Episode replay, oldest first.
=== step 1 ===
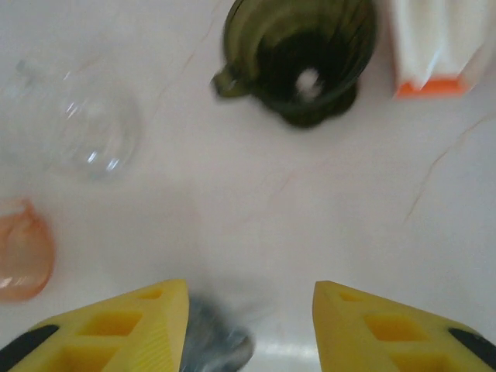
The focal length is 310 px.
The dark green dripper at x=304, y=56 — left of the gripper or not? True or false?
false

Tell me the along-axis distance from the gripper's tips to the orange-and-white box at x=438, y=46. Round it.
16 cm

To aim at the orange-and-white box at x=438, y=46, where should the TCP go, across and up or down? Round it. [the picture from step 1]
right by 13 cm and up by 6 cm

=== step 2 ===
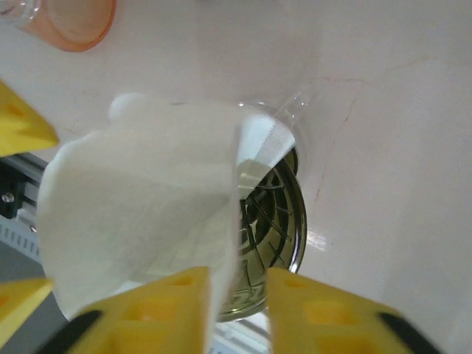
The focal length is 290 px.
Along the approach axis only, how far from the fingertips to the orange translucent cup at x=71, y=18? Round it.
27 cm

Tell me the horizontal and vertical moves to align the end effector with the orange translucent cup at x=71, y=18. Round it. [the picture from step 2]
left by 17 cm and up by 9 cm

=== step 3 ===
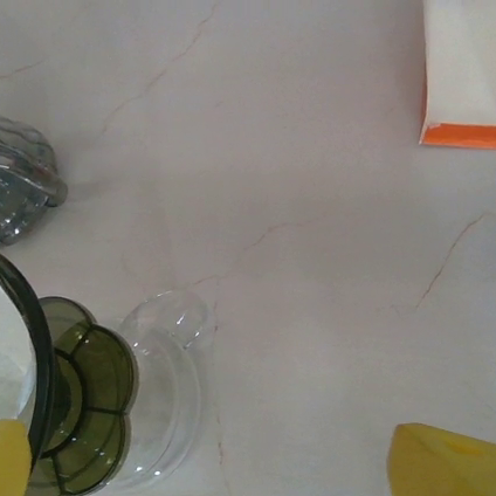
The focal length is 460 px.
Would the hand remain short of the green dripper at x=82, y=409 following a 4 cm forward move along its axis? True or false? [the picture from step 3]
true

